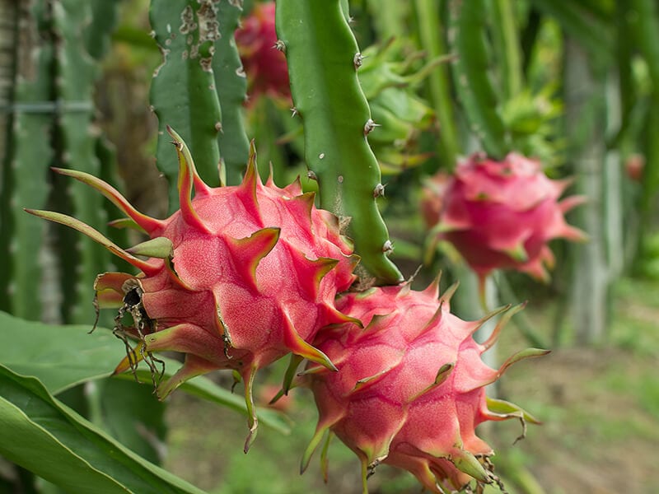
Query: Can the hand, opened 5 centimeters, get around the blurred dragon fruit in background at pixel (504,214)? Reply YES or NO.
Result: NO.
Query: How far is the blurred dragon fruit in background at pixel (504,214) from me, looking through this camera (centimeters)?
Result: 76.4 centimeters.
